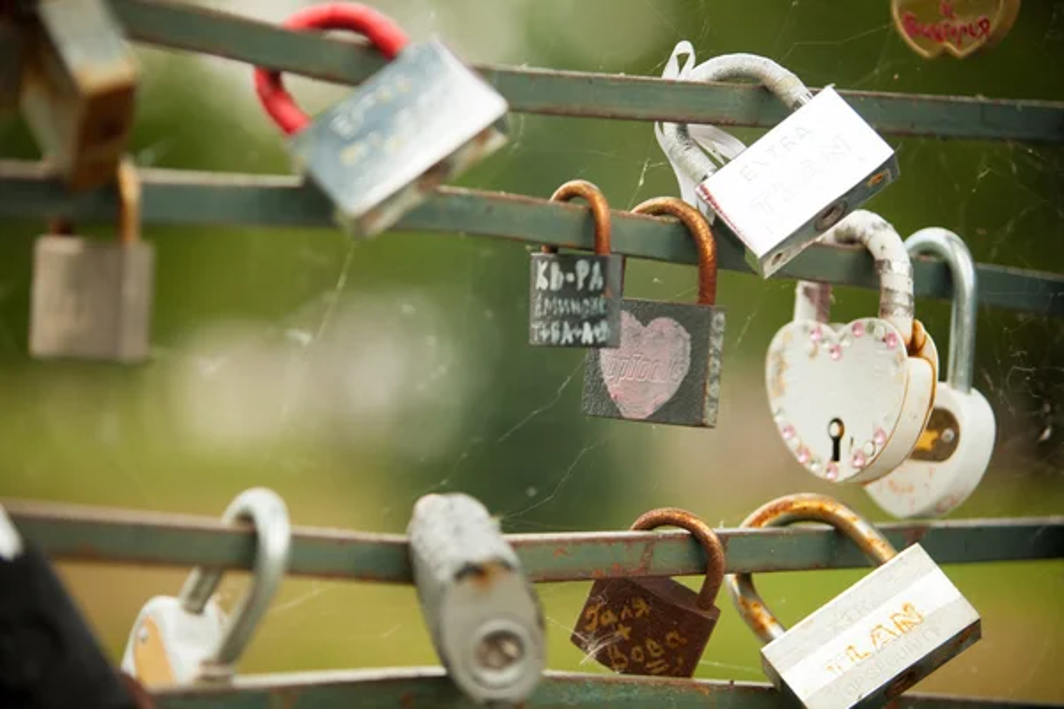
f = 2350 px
Q1. Give me the depth of the lock cylinder. Measure in mm. No need to be exact. Just the number.
A1. 655

Q2. is the surface at (1013, 50) more distant from the lens than the surface at (651, 366)
A2. Yes.

Q3. Estimate how far from the lens the black padlock at (664, 346) is. Measure in mm. No need to be exact. Just the number.
A3. 765

Q4. Looking at this photo, what's the depth of the padlock at (951, 412) in mm? No need to be exact. Just the number.
A4. 844

Q5. Quick check: how far is the lock cylinder at (476, 599) from the padlock at (951, 412) in mm? No need to be exact. Just the number.
A5. 257

